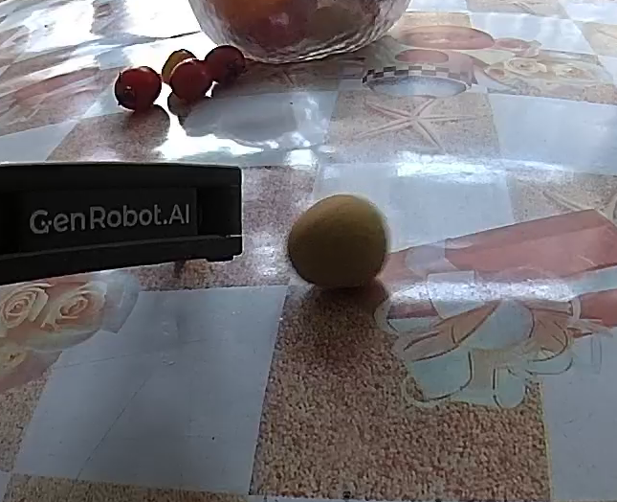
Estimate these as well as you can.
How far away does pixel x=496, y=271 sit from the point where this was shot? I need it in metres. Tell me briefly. Measured from the camera, pixel x=496, y=271 is 0.163 m away.
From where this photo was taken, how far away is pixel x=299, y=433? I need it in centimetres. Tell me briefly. In camera coordinates, pixel x=299, y=433 has a depth of 13.1 cm.
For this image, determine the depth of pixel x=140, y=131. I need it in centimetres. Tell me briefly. The distance from the camera to pixel x=140, y=131 is 26.0 cm.
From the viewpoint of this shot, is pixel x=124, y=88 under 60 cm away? Yes.
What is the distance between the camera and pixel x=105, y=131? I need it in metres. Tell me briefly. Looking through the camera, pixel x=105, y=131 is about 0.268 m away.
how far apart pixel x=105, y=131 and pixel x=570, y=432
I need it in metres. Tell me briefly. The estimated distance from pixel x=570, y=432 to pixel x=105, y=131 is 0.237 m.
